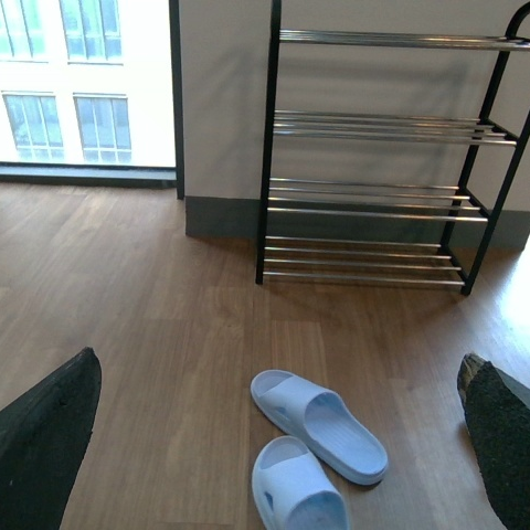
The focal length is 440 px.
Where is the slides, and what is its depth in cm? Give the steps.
Position in the image: (319, 424)
Endpoints: (259, 374), (385, 469)
Size in the image = √((385 − 259)² + (469 − 374)²) = 158 px
Physical size ≈ 23.9 cm
Depth = focal length × physical size / size in the image = 440 × 23.9 / 158 = 66.6 cm
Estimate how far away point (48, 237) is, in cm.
121.7
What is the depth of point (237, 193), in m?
1.20
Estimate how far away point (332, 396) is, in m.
0.69
